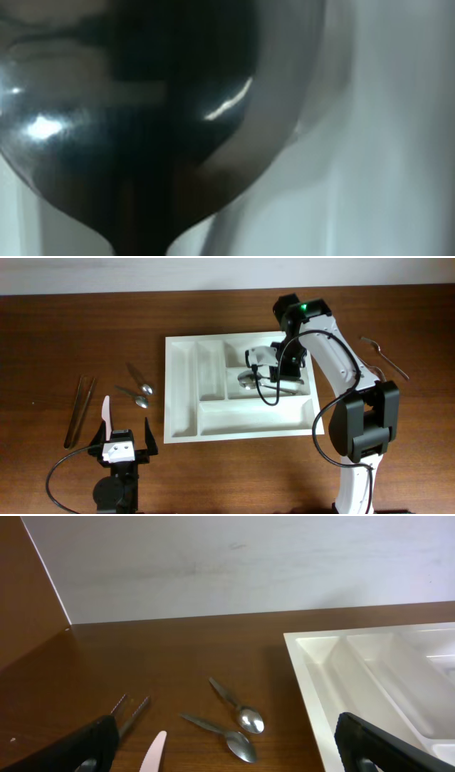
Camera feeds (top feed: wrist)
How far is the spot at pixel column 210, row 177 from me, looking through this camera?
3.6 inches.

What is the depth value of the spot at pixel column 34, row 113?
3.4 inches.

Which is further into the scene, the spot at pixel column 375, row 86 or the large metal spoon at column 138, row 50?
The spot at pixel column 375, row 86.

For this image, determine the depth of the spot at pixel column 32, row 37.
3.2 inches.

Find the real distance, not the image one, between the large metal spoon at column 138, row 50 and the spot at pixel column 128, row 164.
0.7 inches.

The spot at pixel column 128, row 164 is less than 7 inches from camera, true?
Yes.

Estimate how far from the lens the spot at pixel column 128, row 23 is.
3.2 inches.

